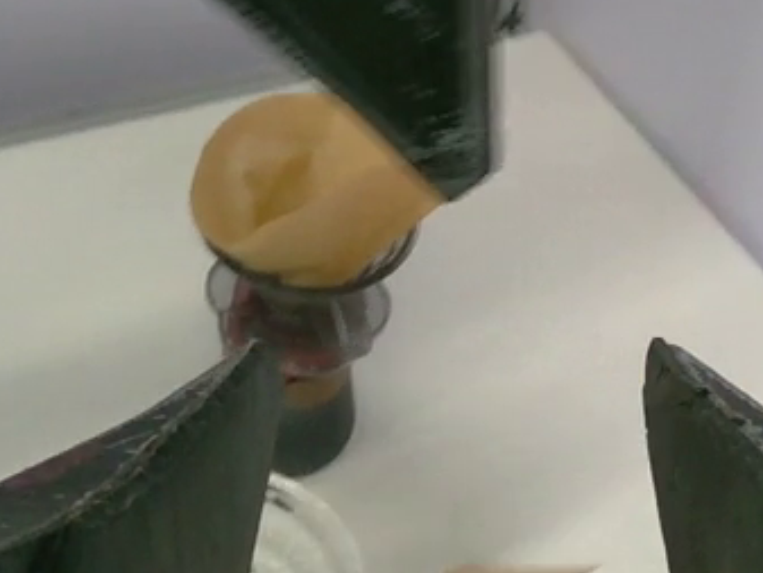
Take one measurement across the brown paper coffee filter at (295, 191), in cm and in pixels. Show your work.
Physical size ≈ 9.5 cm
Opposite edges: (225, 121), (367, 263)
Apparent size = sqrt((367 - 225)^2 + (263 - 121)^2) = 201 px
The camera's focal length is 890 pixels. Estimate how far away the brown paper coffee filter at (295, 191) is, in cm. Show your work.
Distance from the camera = focal length * physical size / apparent size = 890 * 9.5 / 201 = 42.1 cm
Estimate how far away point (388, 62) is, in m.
0.188
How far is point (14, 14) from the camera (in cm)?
66.8
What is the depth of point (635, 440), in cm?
63.3
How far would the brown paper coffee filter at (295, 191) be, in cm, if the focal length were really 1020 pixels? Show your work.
Distance from the camera = focal length * physical size / apparent size = 1020 * 9.5 / 201 = 48.2 cm
